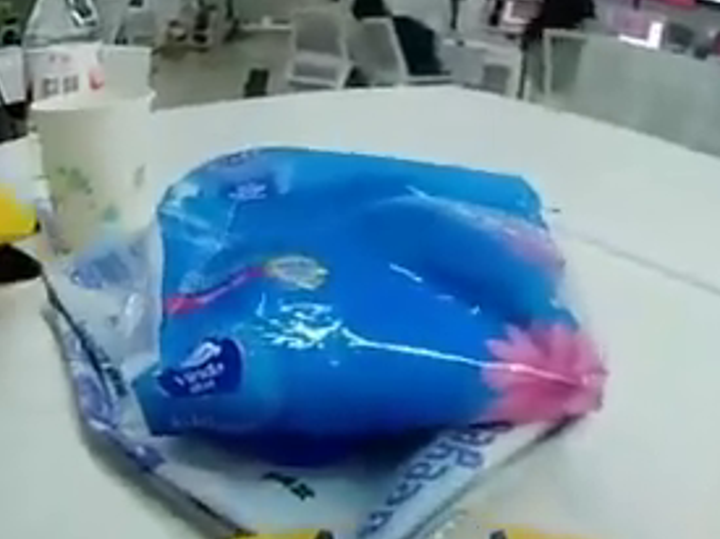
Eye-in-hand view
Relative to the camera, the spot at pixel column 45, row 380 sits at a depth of 8 inches.
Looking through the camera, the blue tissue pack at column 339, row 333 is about 6 inches away.
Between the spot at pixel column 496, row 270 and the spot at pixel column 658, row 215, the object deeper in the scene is the spot at pixel column 658, row 215.
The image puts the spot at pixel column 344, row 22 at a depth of 115 inches.
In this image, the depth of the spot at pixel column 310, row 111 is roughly 28 inches.
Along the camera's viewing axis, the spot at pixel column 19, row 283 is 10 inches out.
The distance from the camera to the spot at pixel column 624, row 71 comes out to 43 inches.
